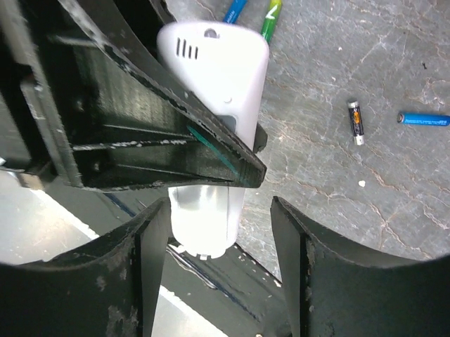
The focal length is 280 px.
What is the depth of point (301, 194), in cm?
29.8
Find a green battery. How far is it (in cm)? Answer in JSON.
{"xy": [268, 29], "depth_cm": 24.0}
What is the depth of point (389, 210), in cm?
29.3
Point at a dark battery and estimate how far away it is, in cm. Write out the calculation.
Pixel: (354, 104)
Edges: (352, 99), (360, 144)
Size in pixels = √((360 - 352)² + (144 - 99)²) = 46 px
True size ≈ 4.4 cm
Depth = focal length · true size / size in pixels = 280 · 4.4 / 46 = 26.8 cm
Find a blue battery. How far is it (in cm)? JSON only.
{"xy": [405, 117], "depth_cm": 25.1}
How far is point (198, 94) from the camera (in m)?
0.109
